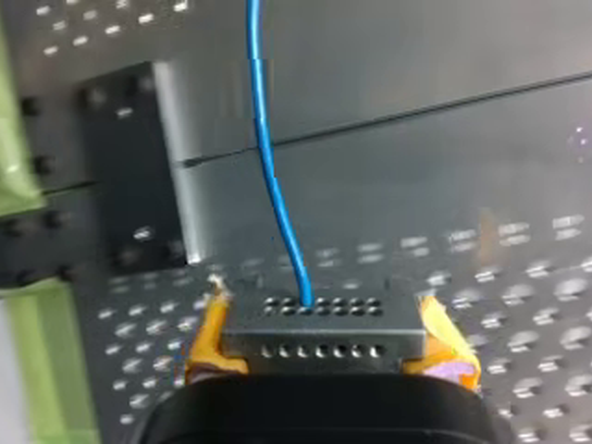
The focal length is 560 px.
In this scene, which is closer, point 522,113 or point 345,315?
point 345,315

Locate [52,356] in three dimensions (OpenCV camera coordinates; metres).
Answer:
(-0.140, 0.077, 0.324)

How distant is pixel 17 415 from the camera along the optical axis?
13.46 inches

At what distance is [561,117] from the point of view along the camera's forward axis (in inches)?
8.36

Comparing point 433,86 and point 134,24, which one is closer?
point 433,86

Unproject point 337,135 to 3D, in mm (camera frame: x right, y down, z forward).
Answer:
(18, -38, 246)

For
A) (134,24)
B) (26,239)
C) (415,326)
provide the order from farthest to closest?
1. (26,239)
2. (134,24)
3. (415,326)

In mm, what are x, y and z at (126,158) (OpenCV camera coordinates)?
(-84, -32, 283)

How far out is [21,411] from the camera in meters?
0.340

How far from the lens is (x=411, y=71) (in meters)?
0.230

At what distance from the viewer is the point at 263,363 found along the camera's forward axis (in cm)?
11.5

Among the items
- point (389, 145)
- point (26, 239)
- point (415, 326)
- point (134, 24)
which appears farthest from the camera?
point (26, 239)

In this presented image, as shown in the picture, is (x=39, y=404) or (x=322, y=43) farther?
(x=39, y=404)

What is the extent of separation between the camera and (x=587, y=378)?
221 millimetres

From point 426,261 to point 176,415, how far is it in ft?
0.573

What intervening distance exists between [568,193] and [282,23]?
13.9cm

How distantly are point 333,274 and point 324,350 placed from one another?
142 mm

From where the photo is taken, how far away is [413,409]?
0.255 ft

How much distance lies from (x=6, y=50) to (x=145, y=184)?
10.9cm

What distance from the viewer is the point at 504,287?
22.8 centimetres

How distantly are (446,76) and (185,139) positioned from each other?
0.125m

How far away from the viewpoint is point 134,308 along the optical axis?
0.300 metres

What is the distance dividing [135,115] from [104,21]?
4.9 centimetres
